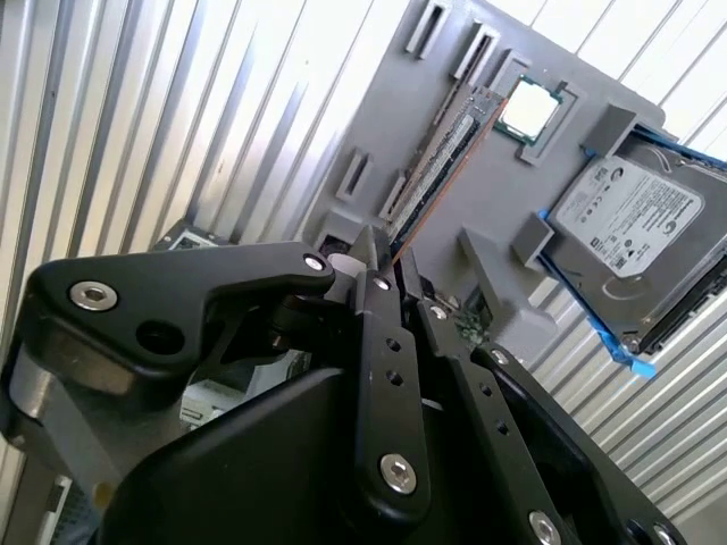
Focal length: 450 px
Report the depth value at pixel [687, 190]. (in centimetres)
I'd say 25.0 centimetres.
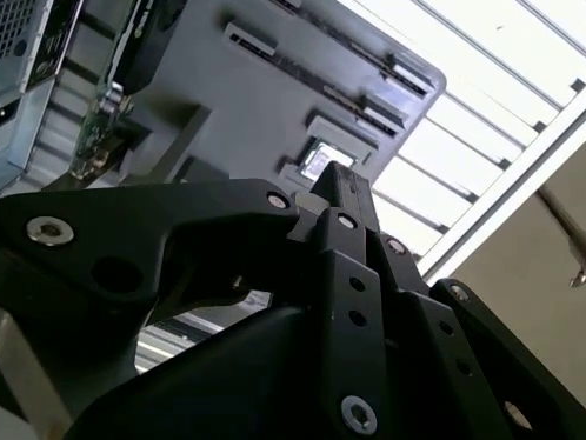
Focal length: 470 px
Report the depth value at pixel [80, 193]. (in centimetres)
I'd say 8.3 centimetres.
